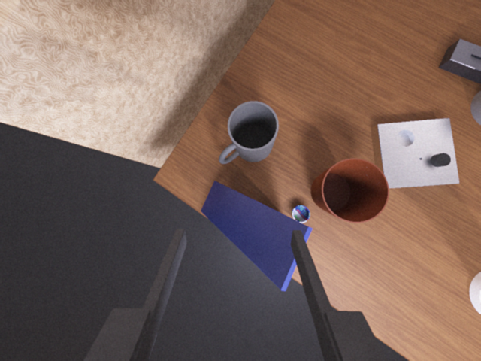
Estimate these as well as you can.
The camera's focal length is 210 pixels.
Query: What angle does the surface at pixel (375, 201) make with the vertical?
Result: 5°
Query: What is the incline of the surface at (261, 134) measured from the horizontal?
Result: 0°
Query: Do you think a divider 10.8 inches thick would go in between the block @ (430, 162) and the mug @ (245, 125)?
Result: no
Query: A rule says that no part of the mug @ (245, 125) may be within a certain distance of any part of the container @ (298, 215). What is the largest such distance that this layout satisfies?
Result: 4.3 inches
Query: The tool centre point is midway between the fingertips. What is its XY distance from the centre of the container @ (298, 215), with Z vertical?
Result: 3.7 inches
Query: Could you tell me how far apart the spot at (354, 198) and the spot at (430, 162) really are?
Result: 5.7 inches
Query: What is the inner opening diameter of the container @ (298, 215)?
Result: 1.1 inches
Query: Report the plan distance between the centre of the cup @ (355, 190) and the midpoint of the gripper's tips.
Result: 6.3 inches
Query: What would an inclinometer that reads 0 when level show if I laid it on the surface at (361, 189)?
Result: 84°
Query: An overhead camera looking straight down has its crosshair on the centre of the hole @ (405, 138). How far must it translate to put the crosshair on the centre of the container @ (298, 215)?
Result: 9.1 inches
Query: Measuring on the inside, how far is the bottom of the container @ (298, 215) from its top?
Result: 0.7 inches
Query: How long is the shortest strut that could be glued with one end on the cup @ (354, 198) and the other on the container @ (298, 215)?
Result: 0.7 inches
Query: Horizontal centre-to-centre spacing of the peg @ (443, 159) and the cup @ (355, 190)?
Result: 7.3 inches
